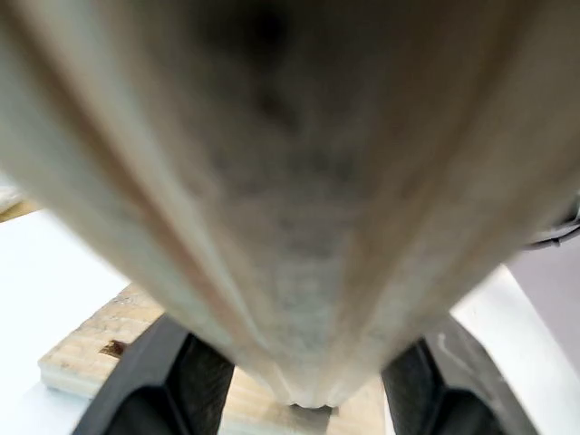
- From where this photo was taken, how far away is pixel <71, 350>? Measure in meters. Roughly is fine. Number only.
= 0.17
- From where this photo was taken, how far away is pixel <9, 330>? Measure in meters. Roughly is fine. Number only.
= 0.22
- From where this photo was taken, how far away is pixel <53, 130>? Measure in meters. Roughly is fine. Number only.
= 0.03
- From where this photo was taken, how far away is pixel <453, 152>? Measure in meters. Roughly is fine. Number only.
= 0.03
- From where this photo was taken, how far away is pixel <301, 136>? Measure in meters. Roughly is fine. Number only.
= 0.03
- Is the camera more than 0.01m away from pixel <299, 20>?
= Yep.
